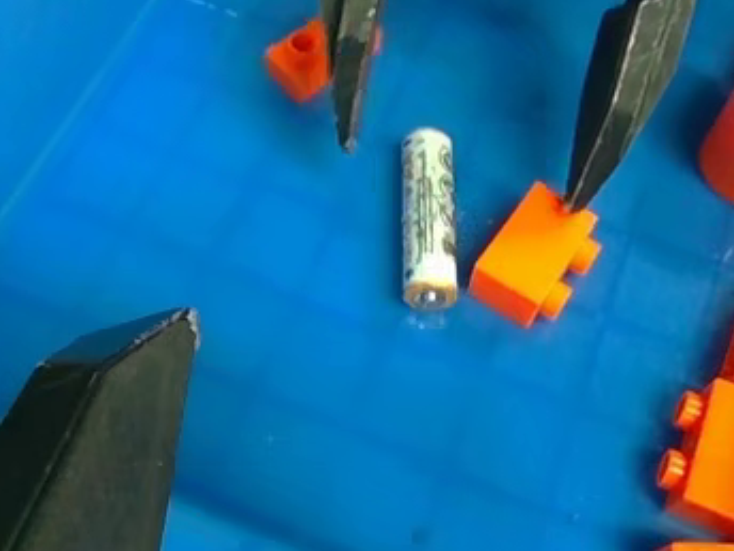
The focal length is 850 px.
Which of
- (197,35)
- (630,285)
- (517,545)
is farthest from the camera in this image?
(197,35)

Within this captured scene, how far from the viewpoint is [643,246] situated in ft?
0.703

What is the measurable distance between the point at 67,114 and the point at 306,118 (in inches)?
2.46

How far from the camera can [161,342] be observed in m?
0.091

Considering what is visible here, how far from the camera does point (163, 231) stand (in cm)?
21.4

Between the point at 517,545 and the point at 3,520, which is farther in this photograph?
the point at 517,545

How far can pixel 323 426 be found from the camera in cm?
19.2

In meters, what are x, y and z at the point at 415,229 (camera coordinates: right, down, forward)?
(0.012, -0.011, 0.203)

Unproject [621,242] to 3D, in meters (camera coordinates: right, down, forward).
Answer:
(0.066, -0.008, 0.214)

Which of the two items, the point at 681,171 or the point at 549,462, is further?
the point at 681,171

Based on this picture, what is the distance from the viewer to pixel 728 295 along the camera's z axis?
20.8cm

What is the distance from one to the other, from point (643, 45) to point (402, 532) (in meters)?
0.118

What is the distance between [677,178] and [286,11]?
4.70 inches

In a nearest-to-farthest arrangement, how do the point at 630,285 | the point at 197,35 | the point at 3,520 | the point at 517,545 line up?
the point at 3,520, the point at 517,545, the point at 630,285, the point at 197,35

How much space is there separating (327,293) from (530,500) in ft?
0.224

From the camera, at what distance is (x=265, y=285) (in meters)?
0.208

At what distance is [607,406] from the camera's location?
19.5 cm

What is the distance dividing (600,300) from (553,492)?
5.0cm

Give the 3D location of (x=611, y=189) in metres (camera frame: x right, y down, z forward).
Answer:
(0.065, -0.023, 0.222)

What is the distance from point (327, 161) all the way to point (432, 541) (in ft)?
0.330

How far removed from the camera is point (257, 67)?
0.237m

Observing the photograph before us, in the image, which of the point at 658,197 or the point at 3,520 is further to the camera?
the point at 658,197

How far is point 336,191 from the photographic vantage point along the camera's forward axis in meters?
0.220
